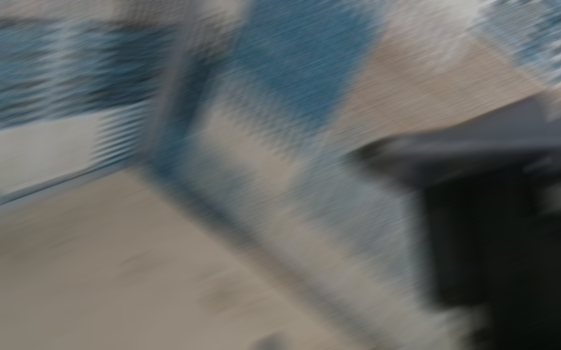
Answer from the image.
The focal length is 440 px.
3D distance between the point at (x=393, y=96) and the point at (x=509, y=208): 21.6 inches
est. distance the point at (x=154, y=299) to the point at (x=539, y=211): 22.8 inches
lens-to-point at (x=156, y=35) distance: 30.8 inches
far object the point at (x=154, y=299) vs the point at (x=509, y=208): The point at (x=154, y=299)
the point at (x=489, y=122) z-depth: 5.7 inches
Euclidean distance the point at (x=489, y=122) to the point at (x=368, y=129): 23.4 inches
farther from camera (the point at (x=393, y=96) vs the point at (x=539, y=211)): The point at (x=393, y=96)
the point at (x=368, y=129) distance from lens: 28.8 inches
